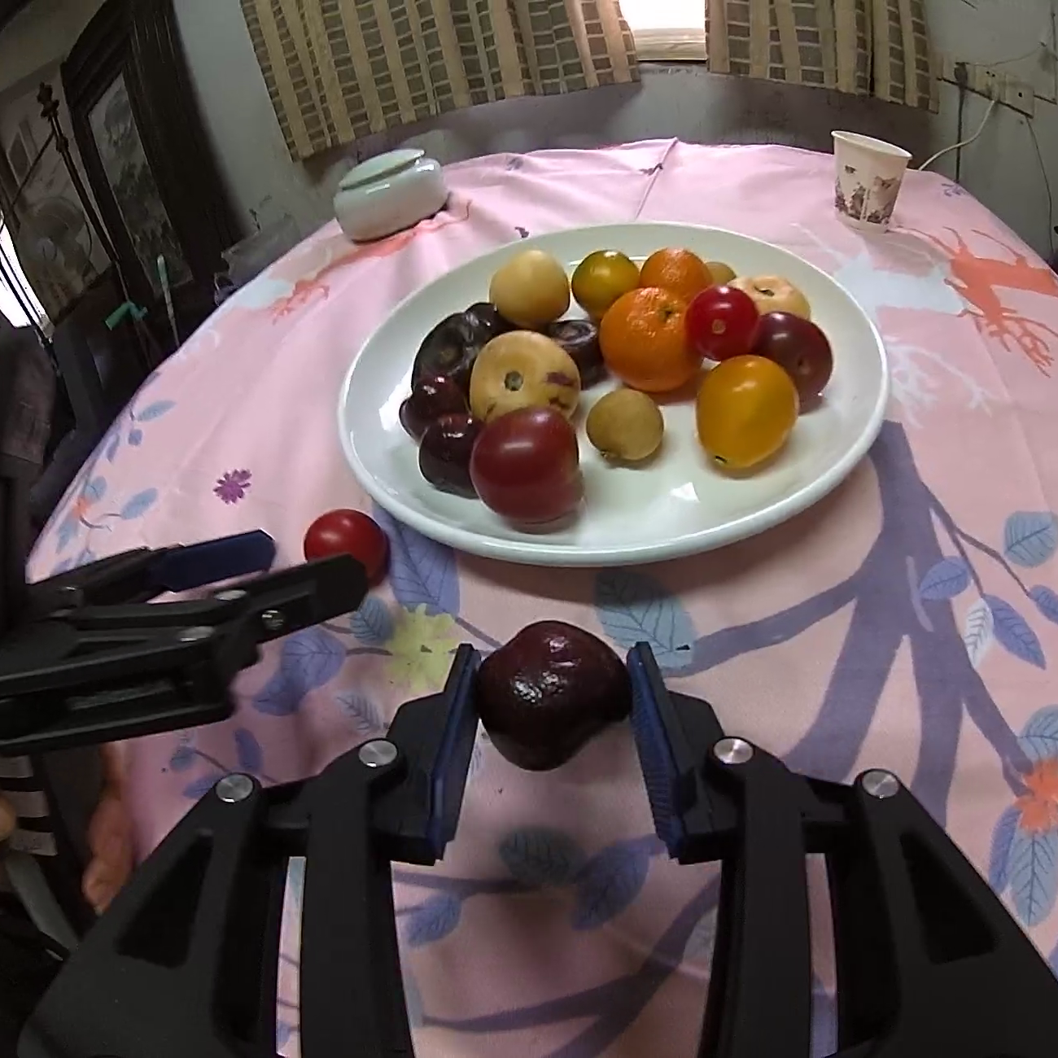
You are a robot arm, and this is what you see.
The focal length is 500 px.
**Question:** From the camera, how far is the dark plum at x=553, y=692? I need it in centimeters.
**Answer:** 10.3 cm

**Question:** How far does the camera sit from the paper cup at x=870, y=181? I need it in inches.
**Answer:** 10.9 in

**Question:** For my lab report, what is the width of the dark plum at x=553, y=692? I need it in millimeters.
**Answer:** 35 mm

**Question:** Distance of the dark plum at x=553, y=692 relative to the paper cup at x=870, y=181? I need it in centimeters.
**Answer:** 45.0 cm

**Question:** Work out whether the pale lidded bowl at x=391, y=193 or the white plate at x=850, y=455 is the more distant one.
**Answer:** The pale lidded bowl

